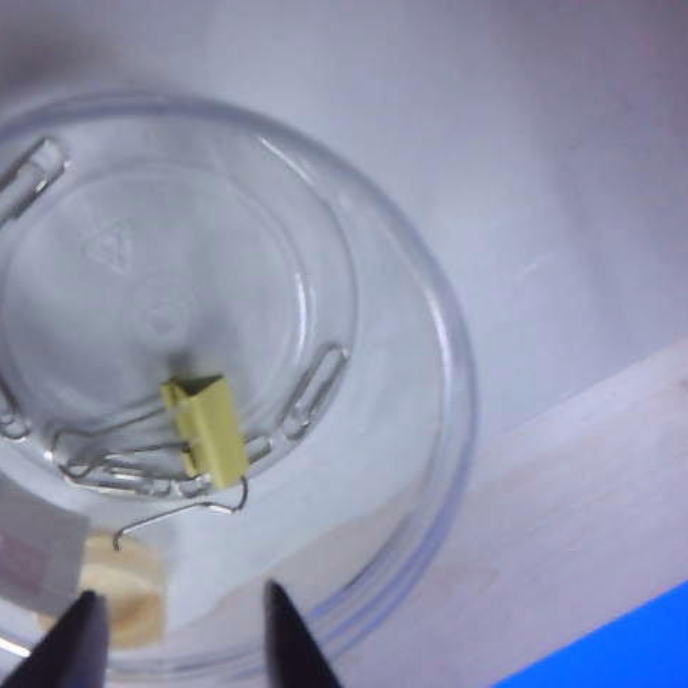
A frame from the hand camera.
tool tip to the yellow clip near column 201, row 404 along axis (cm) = 6.0
